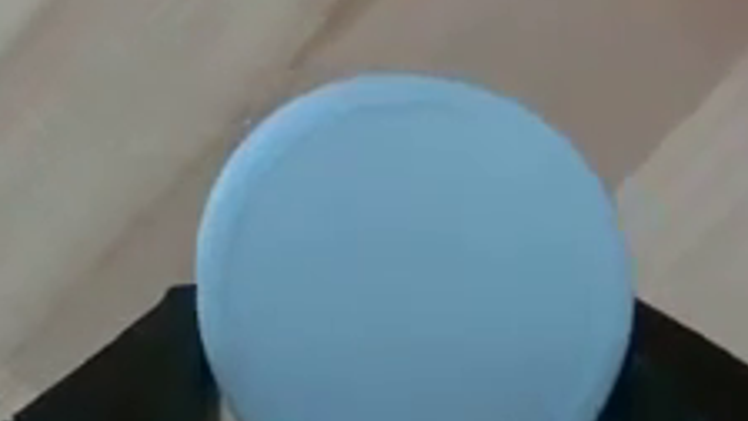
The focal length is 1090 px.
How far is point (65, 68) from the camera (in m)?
0.162
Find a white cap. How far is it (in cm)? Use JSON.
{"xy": [419, 299], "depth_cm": 8.3}
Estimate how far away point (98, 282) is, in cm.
16.0
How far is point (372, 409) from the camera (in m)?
0.082
